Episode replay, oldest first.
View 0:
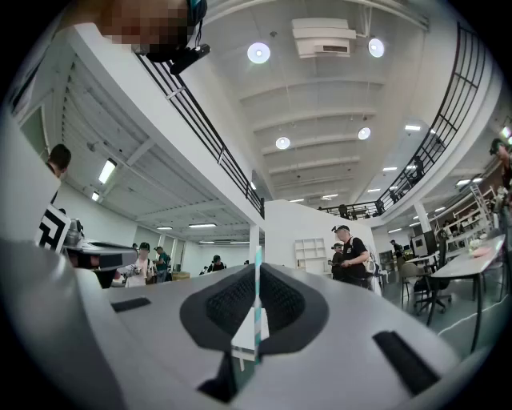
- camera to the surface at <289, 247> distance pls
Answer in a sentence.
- Looking through the camera, the surface at <289, 247> is about 410 centimeters away.
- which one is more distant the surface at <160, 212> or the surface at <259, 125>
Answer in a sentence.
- From the camera's viewpoint, the farther of the surface at <160, 212> and the surface at <259, 125> is the surface at <259, 125>.
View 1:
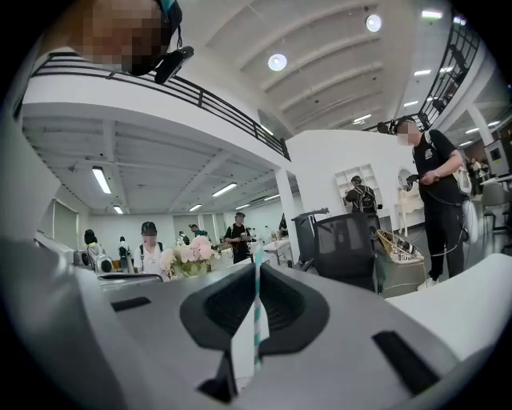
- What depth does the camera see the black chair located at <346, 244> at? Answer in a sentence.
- The camera's distance to the black chair located at <346, 244> comes out to 82 centimeters.
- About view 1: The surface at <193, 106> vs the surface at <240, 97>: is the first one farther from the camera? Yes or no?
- No.
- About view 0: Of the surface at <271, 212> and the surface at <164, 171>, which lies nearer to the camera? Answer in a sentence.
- Looking at the surface at <271, 212> and the surface at <164, 171>, the camera sits closer to the surface at <164, 171>.
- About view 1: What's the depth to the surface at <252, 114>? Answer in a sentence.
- From where the picture was taken, the surface at <252, 114> is about 332 centimeters away.
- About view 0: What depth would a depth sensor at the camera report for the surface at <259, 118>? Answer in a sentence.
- Seen from the camera, the surface at <259, 118> lies at a depth of 438 centimeters.
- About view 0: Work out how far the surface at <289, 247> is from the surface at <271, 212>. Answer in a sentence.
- The straight-line distance between the surface at <289, 247> and the surface at <271, 212> is 159 centimeters.
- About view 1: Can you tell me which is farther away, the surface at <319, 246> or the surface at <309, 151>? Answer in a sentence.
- Of the two, the surface at <319, 246> and the surface at <309, 151>, the farther is the surface at <309, 151>.
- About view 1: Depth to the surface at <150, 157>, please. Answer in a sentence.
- The distance from the camera to the surface at <150, 157> is 181 centimeters.
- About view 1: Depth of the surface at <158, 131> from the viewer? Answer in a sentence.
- The depth of the surface at <158, 131> is 136 centimeters.
